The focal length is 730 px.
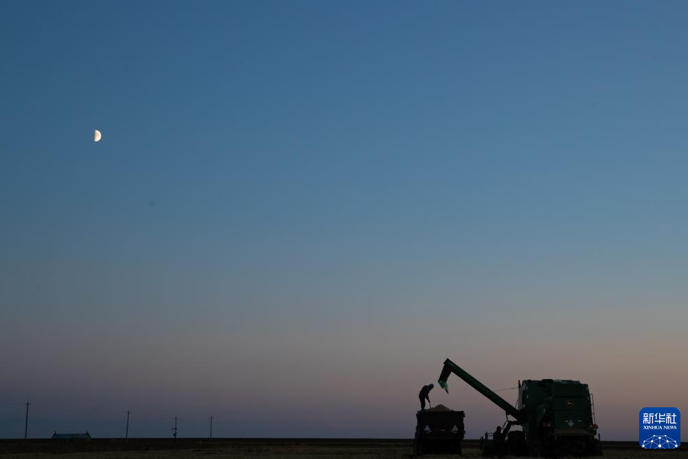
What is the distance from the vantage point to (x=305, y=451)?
6337 cm

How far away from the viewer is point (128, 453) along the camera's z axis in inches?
2418

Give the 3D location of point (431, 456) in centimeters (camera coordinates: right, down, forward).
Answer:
(501, 1303, 4218)

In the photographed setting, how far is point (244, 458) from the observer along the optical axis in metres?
47.2

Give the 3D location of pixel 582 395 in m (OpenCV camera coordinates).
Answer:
(13.75, 9.57, 42.43)

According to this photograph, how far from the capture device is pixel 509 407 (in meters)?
47.4

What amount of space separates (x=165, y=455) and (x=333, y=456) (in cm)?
1506

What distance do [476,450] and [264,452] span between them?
1797 centimetres

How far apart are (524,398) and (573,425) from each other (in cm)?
478

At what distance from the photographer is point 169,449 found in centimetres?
7996

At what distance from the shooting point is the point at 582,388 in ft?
140

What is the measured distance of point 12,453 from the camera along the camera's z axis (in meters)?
60.9

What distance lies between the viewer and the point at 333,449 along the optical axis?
74.6m

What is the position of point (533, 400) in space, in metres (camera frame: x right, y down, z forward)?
(11.62, 10.47, 44.97)

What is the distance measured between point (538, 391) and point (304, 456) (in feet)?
52.5

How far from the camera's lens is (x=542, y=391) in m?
45.1
